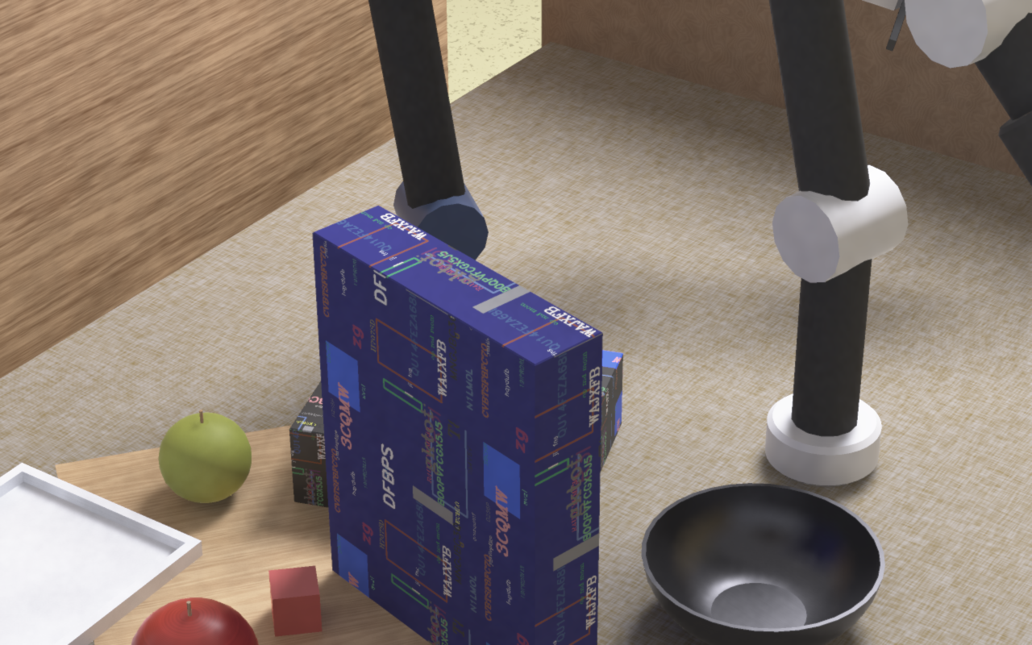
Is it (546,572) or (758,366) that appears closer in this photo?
(546,572)

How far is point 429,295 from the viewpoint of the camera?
1.374m

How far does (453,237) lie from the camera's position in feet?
5.736

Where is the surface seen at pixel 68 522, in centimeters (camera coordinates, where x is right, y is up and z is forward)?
(-31.9, -14.3, 162.7)

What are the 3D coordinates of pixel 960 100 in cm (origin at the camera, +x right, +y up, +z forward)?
(40.5, 20.2, 207.6)

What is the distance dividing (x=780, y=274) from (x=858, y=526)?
425 millimetres

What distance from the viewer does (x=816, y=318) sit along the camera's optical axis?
63.47 inches

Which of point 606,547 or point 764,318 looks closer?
point 606,547

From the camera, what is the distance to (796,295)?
1.898 meters

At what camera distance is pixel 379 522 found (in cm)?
150.9

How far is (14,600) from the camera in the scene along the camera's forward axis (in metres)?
1.553

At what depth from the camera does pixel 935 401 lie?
176.1cm

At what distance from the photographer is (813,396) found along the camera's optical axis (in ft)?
5.399

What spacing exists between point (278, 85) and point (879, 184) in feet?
2.660

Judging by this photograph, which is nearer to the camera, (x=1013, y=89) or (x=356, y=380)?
(x=1013, y=89)

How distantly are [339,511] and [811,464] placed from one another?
35.2cm

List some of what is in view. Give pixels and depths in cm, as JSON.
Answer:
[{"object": "cube", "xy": [295, 601], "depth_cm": 151.0}]

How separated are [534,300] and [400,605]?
0.893ft
